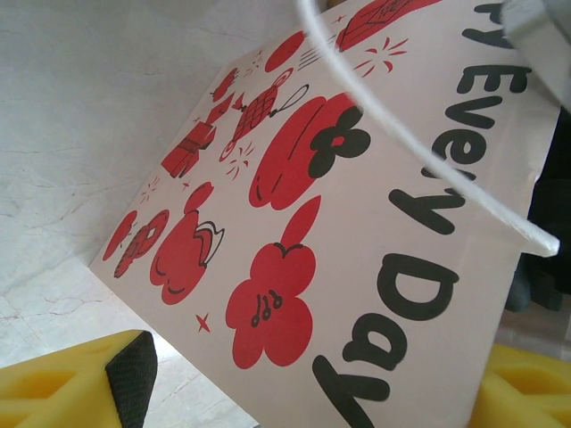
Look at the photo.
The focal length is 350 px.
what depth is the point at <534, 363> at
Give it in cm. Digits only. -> 6.9
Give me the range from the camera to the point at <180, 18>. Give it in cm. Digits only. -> 29.0
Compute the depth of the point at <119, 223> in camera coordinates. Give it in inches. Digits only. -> 10.4
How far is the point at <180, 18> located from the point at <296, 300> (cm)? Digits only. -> 28.7
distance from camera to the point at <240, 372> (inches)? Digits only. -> 3.7
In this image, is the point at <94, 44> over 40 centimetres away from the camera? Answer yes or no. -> no
